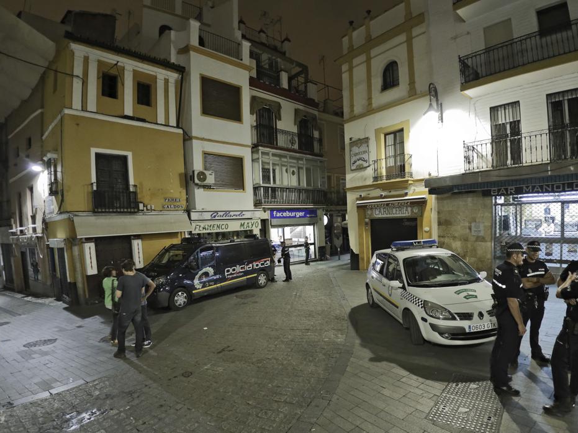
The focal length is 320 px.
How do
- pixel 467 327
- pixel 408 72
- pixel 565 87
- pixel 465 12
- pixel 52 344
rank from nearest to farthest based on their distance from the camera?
pixel 467 327 < pixel 52 344 < pixel 565 87 < pixel 465 12 < pixel 408 72

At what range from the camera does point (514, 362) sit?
182 inches

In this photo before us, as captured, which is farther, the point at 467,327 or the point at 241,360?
the point at 241,360

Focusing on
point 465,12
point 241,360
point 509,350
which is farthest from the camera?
point 465,12

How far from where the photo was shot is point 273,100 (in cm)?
1933

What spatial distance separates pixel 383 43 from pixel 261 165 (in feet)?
28.7

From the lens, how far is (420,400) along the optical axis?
409 centimetres

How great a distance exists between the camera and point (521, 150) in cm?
1049

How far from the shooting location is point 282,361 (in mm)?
5762

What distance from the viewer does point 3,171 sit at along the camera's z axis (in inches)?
742

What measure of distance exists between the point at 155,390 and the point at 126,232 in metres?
8.83

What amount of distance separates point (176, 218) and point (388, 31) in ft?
41.5

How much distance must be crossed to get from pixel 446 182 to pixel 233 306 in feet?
29.4

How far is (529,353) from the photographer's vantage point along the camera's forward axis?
5.03 m

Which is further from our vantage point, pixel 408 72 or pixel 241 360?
pixel 408 72

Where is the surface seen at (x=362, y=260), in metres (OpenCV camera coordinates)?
(3.76, 2.19, 15.78)

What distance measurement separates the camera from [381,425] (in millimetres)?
3658

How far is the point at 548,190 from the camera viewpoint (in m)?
9.63

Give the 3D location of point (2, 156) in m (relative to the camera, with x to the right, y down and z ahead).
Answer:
(-15.03, -3.22, 18.88)

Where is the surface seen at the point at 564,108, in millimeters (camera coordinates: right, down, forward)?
(9199, -3621, 9821)

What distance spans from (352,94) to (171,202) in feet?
33.6

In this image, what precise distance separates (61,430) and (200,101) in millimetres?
13913
